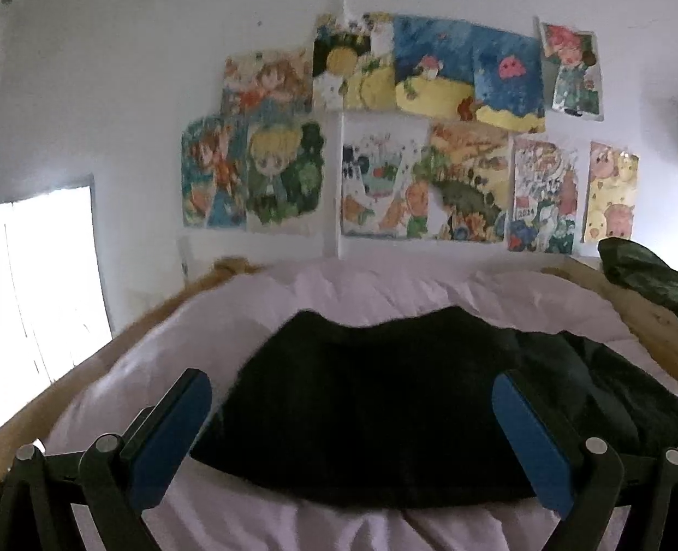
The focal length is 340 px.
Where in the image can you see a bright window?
(15, 289)

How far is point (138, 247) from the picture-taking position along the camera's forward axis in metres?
1.071

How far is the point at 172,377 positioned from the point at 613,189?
137.8cm

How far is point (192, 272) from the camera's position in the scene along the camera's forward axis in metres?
1.078

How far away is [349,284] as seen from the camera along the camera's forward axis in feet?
2.602

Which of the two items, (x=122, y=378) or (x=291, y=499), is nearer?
(x=291, y=499)

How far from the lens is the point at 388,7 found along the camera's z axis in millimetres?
801

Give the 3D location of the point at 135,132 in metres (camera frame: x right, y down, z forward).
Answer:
(-0.735, -0.506, 0.956)

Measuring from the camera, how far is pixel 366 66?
0.849 metres

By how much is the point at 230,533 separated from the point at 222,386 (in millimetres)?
177

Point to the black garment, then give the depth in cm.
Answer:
[375,409], 25.7 cm

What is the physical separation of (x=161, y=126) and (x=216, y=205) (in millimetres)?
360

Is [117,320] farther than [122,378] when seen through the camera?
Yes

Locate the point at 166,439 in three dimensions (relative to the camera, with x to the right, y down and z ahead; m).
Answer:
(-0.049, 0.046, 0.077)

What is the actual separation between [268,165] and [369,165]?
307mm

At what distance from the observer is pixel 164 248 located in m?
1.063

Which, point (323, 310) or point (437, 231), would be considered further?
point (437, 231)

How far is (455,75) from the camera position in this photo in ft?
2.768

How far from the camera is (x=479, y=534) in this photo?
21.0 centimetres
